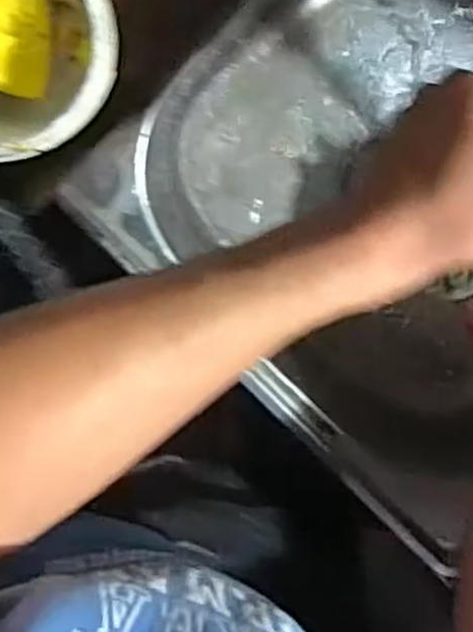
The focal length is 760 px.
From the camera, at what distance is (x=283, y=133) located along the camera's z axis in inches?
27.65

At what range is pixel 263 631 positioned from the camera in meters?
0.369

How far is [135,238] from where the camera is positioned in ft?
1.987

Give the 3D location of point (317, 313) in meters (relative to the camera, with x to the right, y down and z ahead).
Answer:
(0.036, -0.002, 0.336)

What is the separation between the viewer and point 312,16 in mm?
667

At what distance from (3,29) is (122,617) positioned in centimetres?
34.7

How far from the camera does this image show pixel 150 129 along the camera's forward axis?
0.585m

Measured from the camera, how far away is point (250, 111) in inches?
27.33

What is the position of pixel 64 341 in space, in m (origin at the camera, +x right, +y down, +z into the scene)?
(-0.069, 0.008, 0.330)

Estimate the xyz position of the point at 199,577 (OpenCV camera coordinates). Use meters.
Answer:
(-0.015, 0.118, 0.394)

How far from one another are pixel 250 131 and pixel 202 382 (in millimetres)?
410

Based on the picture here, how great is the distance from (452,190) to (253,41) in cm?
40.9

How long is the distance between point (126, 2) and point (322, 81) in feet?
0.686

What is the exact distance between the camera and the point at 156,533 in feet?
1.784

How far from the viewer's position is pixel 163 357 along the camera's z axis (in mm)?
329

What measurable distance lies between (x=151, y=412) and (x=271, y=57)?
439mm

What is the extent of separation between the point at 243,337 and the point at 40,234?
577 mm

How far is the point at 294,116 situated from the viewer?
0.699 meters
